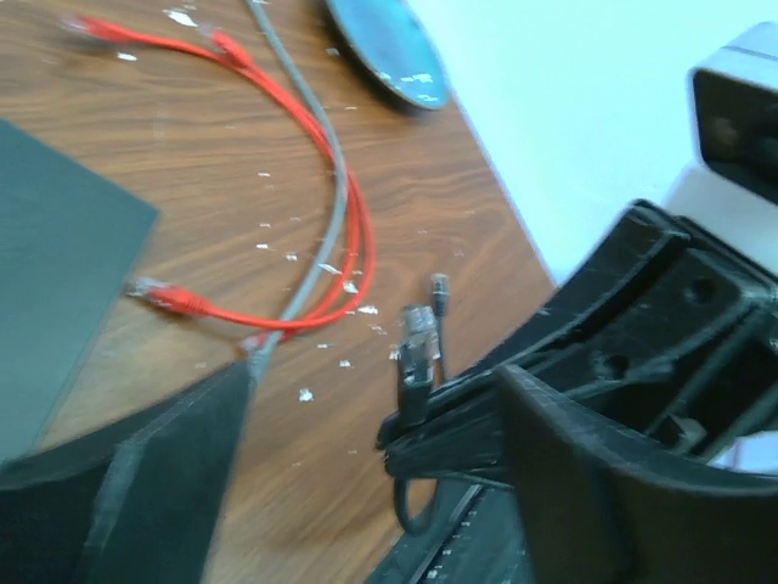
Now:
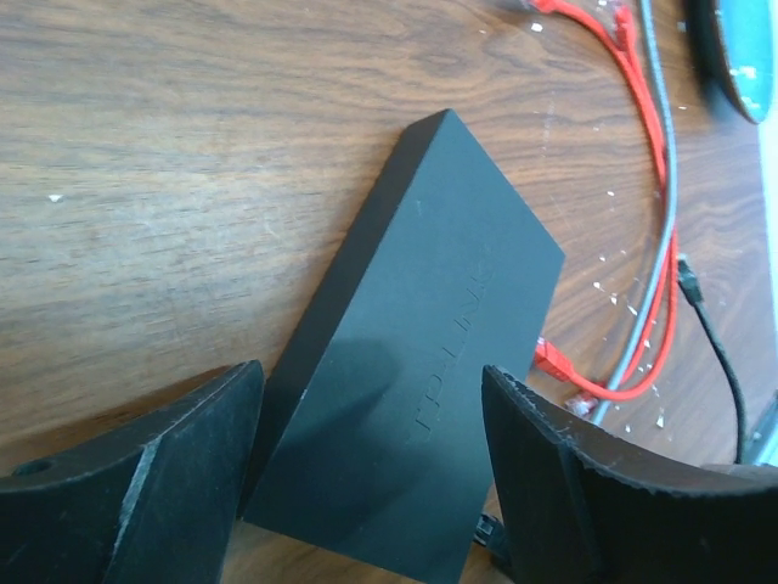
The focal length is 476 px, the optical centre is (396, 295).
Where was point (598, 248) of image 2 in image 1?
[257, 217]
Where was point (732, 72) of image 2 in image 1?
[379, 70]
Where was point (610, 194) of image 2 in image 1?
[264, 174]
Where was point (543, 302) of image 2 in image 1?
[127, 245]
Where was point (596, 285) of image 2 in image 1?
[261, 246]
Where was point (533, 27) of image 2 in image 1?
[119, 56]
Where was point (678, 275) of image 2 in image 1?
[373, 230]
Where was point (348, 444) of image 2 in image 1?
out of view
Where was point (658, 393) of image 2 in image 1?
[384, 331]
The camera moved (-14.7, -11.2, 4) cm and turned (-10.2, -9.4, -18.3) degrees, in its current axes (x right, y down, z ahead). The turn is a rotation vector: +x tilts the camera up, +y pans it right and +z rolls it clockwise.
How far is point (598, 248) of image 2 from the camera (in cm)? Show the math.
Same point in image 1: (257, 217)
Lens distortion: small
With the camera's turn undone = (257, 217) rotated by (10.2, 9.4, 18.3) degrees = (378, 102)
Shift in x = 378 - 598 = -220 px
Pixels from centre = 378 - 396 = -18 px
Depth = (focal length * move right - pixels from centre * move ahead) / shift = (476 * (-14.7) - (-18) * 4) / (-220) = (-6997.2 - (-72)) / (-220) = -6925.2 / (-220) = 31.5 cm
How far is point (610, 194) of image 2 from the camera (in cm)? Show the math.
Same point in image 1: (264, 174)
Lens distortion: small
With the camera's turn undone = (264, 174) rotated by (10.2, 9.4, 18.3) degrees = (398, 59)
Shift in x = 398 - 610 = -212 px
Pixels from centre = 398 - 396 = 2 px
Depth = (focal length * move right - pixels from centre * move ahead) / shift = (476 * (-14.7) - 2 * 4) / (-212) = (-6997.2 - 8) / (-212) = -7005.2 / (-212) = 33.0 cm
